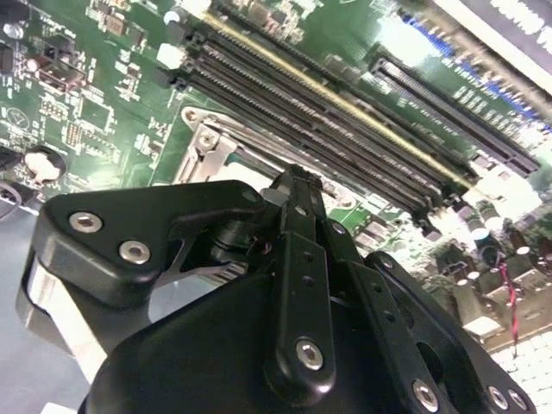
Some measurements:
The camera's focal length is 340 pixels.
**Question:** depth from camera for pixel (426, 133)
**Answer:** 15.8 cm

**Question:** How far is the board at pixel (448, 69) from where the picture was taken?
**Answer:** 13.9 cm

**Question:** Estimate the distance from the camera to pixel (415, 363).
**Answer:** 7.1 cm

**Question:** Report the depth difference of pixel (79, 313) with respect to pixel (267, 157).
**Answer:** -11.1 cm

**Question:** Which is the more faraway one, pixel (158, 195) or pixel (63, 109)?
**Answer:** pixel (63, 109)

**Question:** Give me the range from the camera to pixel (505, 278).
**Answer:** 17.5 cm

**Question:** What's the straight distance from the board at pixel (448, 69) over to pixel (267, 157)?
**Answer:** 8.9 cm

